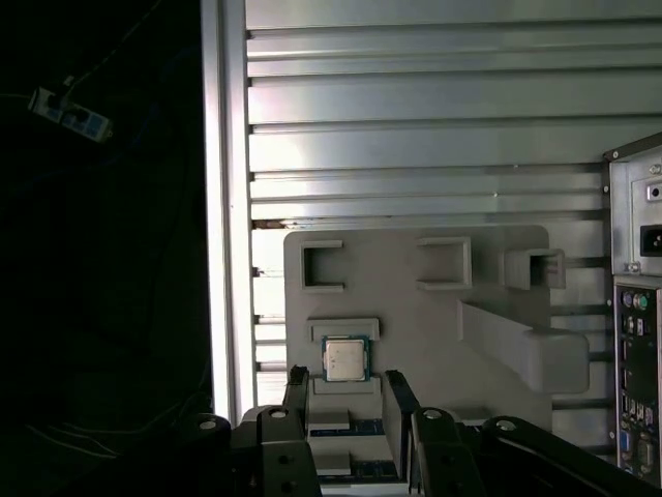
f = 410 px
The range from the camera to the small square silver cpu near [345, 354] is 32.5 cm.
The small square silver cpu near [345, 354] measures 3.4 cm across.
